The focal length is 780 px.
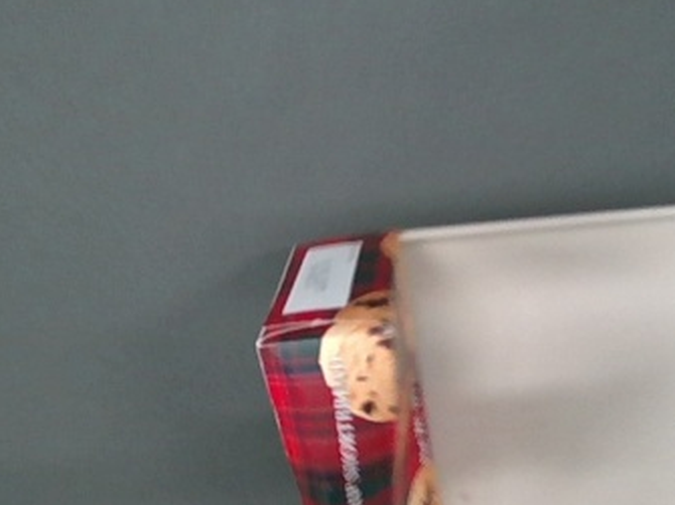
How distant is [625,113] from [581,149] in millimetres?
19

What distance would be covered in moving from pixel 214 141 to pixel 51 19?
0.07 meters

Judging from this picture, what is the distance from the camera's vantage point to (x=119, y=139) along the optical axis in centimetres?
29.7

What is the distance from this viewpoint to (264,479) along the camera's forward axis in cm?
32.9

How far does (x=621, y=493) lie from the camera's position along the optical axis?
31.5 centimetres

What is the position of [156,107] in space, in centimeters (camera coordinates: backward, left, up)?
(-29.2, 6.4, 5.1)

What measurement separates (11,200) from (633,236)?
9.26 inches

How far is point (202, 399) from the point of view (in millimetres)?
322

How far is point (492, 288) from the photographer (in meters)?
0.30

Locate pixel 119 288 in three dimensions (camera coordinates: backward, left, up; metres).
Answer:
(-0.312, 0.085, -0.015)

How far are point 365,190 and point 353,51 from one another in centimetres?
4.9

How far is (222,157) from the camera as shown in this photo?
0.29 m

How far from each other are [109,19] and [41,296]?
11.0 centimetres

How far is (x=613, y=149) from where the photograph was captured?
0.28 metres

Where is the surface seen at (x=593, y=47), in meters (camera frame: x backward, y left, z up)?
(-0.273, -0.089, 0.070)

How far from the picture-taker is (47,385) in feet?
1.07

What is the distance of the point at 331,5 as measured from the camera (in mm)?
277

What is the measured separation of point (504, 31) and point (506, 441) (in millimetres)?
159

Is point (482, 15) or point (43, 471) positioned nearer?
point (482, 15)
